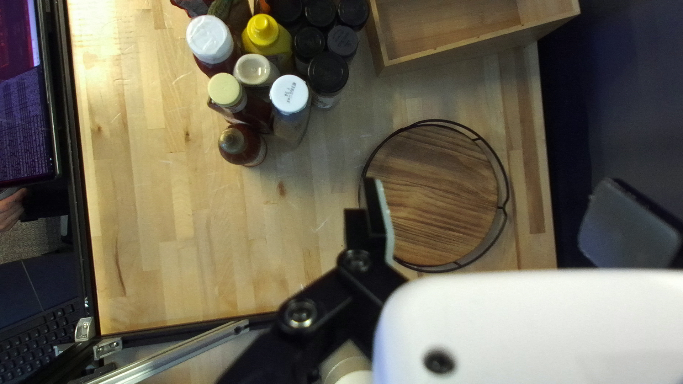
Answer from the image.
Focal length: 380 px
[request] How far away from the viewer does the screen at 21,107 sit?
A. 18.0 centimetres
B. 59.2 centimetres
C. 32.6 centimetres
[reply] B.
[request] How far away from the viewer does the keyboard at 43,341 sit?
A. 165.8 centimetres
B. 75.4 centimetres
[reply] B.
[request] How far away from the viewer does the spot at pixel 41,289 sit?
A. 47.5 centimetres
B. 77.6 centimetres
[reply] B.
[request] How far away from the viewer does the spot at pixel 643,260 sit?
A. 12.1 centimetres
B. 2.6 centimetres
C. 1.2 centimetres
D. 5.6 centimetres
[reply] A.
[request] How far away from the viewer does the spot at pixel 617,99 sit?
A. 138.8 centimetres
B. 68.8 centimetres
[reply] B.
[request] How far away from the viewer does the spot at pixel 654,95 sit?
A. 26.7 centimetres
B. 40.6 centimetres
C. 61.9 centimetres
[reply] C.
